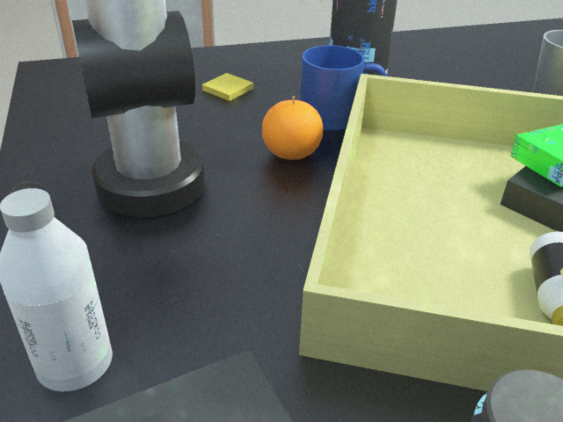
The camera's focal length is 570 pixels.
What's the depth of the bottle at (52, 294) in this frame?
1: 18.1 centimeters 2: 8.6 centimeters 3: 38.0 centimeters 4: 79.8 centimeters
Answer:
3
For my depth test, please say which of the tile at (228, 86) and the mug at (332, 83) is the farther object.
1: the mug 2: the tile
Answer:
2
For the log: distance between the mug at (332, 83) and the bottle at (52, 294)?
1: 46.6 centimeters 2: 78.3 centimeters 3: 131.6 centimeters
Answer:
1
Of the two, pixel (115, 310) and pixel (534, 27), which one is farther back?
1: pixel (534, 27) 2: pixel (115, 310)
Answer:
1
